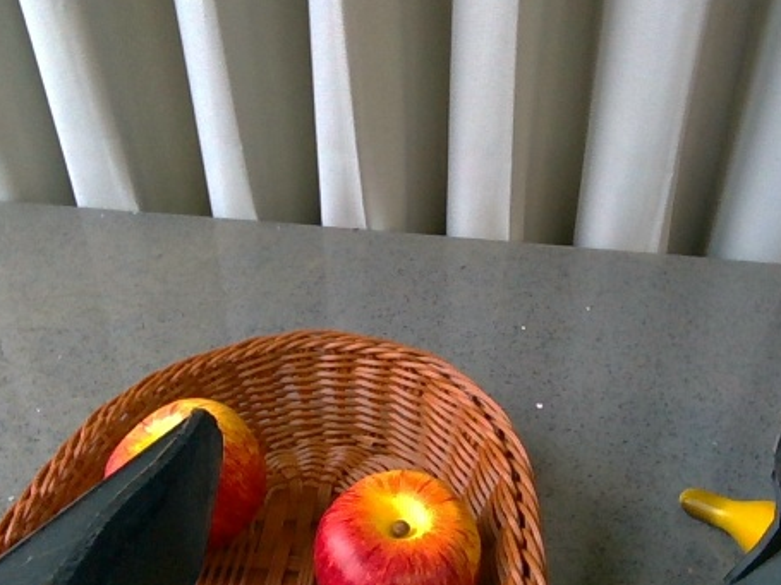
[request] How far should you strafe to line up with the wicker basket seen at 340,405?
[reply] It comes to 2.5 inches left.
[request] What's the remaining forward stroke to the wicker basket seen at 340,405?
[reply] It's 9.9 inches.
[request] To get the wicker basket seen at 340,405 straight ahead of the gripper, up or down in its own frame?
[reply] Shift down.
